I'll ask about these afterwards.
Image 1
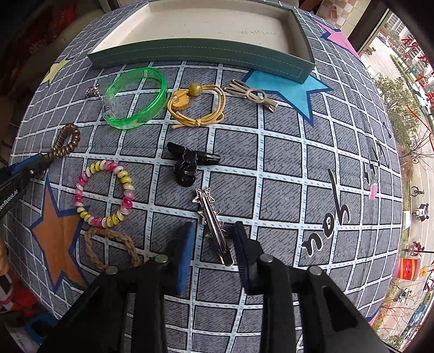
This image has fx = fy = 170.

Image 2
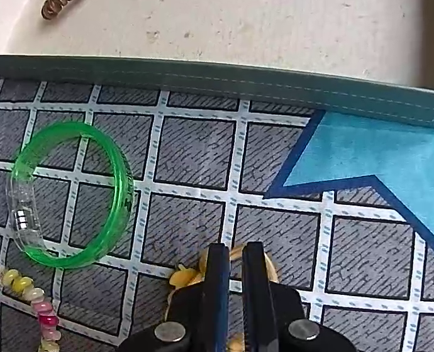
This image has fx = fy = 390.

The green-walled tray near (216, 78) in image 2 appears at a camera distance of 168 mm.
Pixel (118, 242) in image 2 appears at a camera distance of 186 mm.
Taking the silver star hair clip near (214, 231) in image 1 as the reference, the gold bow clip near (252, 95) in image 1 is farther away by 21 mm.
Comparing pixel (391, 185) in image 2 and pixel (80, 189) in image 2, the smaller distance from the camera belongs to pixel (391, 185) in image 2.
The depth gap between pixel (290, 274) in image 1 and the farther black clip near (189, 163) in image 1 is 51 mm.
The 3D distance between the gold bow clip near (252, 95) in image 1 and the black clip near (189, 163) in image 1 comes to 94 mm.
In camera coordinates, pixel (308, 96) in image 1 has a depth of 148 mm.
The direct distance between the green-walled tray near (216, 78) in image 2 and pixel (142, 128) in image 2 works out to 51 mm.
